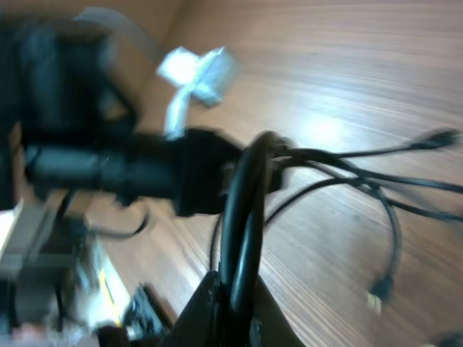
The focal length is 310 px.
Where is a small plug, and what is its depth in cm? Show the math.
Position in the image: (379, 293)
Opposite edges: (370, 308), (390, 276)
Apparent size = √((390 - 370)² + (308 - 276)²) = 38 px
True size ≈ 4.5 cm
Depth = focal length × true size / apparent size = 310 × 4.5 / 38 = 36.7 cm
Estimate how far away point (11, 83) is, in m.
0.185
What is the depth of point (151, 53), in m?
0.873
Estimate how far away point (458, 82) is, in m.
0.367
